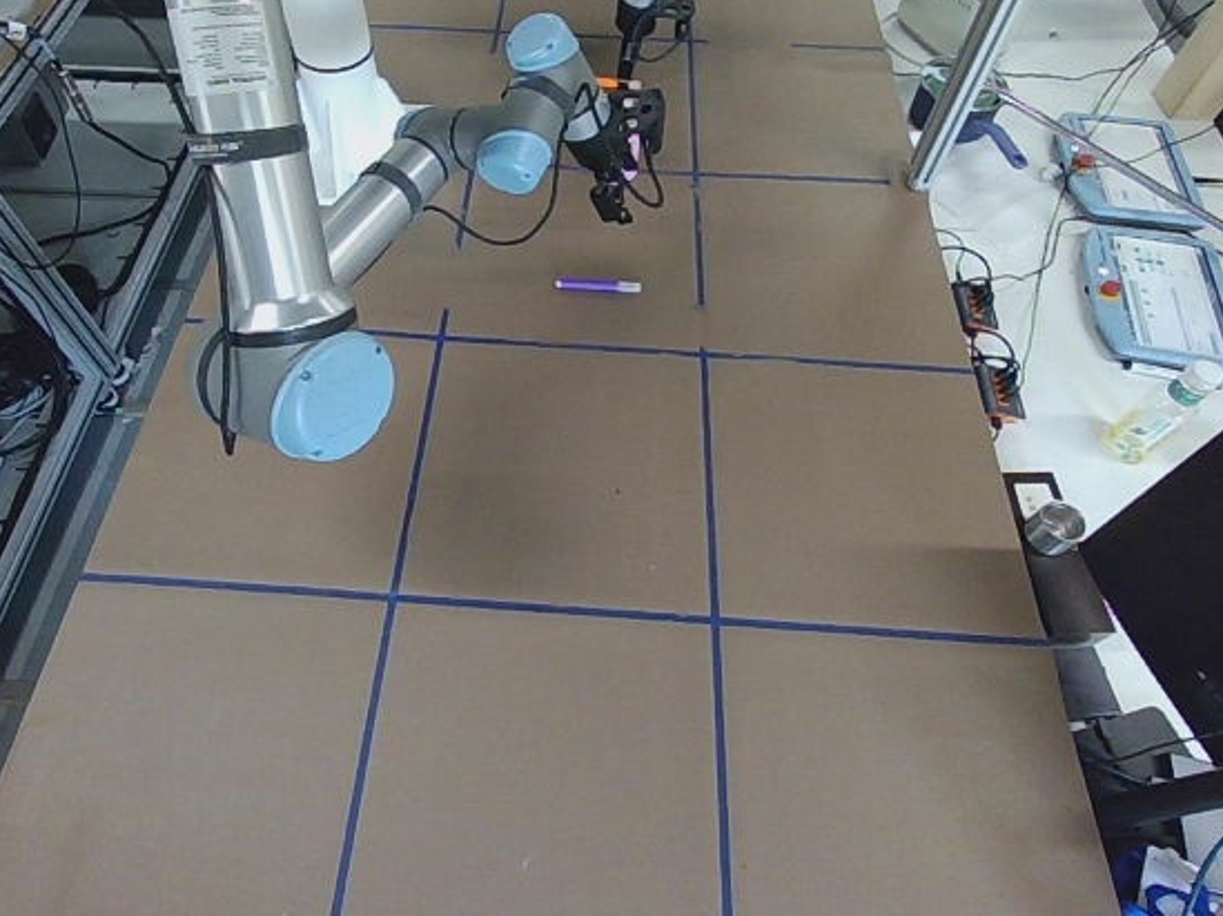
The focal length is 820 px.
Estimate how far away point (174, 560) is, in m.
1.055
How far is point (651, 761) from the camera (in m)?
0.915
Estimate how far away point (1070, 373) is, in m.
1.344
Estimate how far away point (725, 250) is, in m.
1.364
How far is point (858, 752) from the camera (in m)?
0.924
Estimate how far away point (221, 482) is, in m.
1.116
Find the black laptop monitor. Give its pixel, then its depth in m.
(1179, 567), 0.856 m
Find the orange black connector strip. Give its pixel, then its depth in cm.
(999, 379), 128.8 cm
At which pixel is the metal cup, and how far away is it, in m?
(1052, 527), 1.094 m
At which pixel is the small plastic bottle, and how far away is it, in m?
(1132, 435), 1.211 m
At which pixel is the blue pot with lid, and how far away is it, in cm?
(981, 123), 160.5 cm
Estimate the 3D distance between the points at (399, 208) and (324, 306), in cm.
27.4
